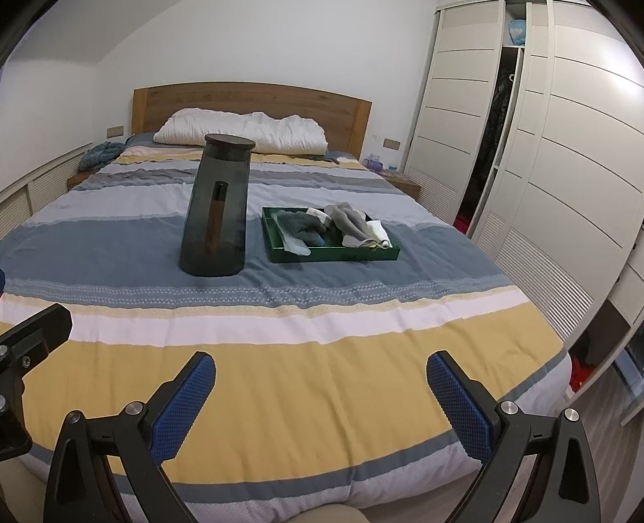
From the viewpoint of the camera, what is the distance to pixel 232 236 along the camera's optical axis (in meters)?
0.427

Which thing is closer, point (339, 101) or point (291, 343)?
point (291, 343)

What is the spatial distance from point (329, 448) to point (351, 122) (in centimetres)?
207.2

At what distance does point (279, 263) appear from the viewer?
1.640 feet

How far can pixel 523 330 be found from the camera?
456 millimetres

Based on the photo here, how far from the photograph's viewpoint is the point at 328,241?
58.7 cm

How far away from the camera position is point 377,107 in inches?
71.54

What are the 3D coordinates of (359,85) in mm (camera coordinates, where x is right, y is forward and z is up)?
(309, 1691, 1390)

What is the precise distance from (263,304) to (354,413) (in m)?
0.219

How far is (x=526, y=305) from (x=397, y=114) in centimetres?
190.9

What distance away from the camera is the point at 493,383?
0.326 m

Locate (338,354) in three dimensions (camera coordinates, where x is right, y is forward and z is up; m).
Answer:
(0.024, 0.346, -0.130)

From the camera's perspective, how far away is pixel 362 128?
1869 millimetres

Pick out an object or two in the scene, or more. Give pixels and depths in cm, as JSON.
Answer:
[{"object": "wooden headboard", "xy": [250, 99], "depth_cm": 159.6}, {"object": "green tray", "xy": [334, 255], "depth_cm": 53.5}, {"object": "tall smoky-grey jug", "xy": [216, 211], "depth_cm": 38.1}]

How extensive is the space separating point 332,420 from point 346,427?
0.77 inches

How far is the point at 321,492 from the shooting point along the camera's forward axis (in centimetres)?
18.2

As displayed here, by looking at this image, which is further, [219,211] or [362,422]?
[219,211]

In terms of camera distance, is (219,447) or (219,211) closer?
(219,447)
